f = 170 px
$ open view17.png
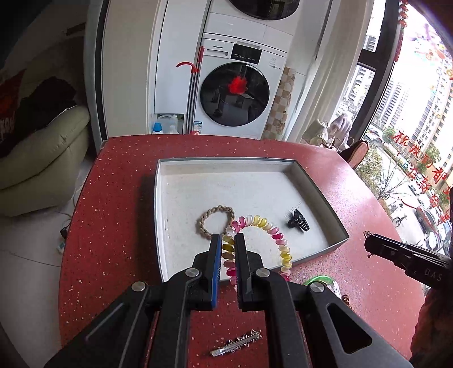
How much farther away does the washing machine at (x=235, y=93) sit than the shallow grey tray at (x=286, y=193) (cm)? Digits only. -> 73.8
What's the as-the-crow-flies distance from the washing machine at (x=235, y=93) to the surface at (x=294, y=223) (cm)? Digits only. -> 109.2
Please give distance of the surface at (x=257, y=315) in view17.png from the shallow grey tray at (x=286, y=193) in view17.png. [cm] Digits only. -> 23.3
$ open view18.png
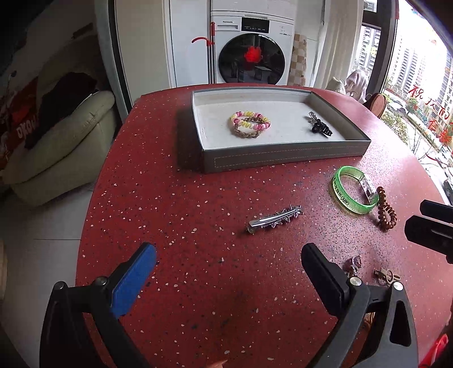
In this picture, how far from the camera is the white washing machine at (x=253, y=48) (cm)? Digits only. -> 89.4
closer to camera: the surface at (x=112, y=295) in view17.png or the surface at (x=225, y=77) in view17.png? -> surface at (x=112, y=295) in view17.png
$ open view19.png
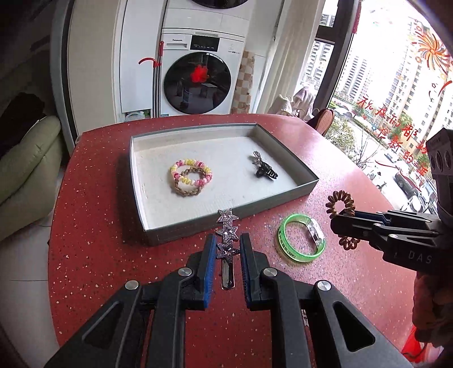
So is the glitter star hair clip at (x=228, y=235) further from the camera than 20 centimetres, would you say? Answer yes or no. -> no
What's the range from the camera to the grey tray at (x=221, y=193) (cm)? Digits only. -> 26.3
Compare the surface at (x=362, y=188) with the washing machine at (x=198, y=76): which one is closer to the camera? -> surface at (x=362, y=188)
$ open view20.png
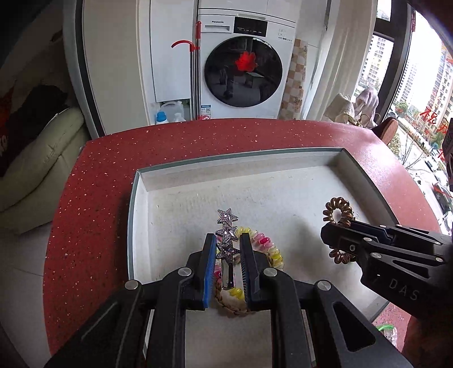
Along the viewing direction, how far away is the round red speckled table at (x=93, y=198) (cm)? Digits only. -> 18.2
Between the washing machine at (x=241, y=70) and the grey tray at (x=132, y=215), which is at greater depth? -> washing machine
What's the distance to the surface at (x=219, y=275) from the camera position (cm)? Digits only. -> 13.0
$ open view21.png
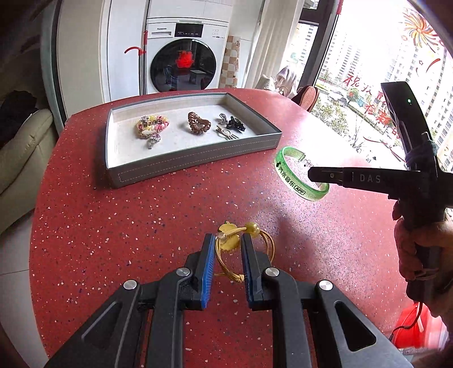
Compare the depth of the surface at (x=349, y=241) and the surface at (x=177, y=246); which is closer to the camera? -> surface at (x=177, y=246)
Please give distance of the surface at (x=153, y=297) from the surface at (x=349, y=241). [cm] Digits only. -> 26.1
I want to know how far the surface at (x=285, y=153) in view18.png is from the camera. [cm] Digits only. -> 20.7
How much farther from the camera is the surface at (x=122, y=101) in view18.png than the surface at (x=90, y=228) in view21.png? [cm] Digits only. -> 65.0
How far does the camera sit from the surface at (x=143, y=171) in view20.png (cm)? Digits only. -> 16.7
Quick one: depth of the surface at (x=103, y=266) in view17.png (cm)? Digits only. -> 17.2
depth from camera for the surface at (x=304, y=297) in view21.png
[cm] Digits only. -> 6.2
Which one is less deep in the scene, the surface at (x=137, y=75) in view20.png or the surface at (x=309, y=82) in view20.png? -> surface at (x=137, y=75) in view20.png
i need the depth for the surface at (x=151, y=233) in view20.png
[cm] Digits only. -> 15.8
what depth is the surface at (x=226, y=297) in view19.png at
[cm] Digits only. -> 16.5
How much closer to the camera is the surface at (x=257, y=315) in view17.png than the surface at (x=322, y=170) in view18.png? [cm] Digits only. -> 4.8
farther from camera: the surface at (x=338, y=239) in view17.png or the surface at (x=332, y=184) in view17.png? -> surface at (x=332, y=184) in view17.png
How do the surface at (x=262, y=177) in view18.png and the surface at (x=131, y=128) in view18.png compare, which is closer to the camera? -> surface at (x=262, y=177) in view18.png
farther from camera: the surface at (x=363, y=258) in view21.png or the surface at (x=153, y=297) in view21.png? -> surface at (x=363, y=258) in view21.png
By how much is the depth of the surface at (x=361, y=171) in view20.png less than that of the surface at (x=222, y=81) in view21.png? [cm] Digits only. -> 107.1
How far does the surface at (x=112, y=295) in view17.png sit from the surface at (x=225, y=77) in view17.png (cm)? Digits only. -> 121.2
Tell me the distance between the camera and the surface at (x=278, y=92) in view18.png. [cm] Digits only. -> 34.1
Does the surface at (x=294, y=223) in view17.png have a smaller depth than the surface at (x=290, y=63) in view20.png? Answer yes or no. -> yes
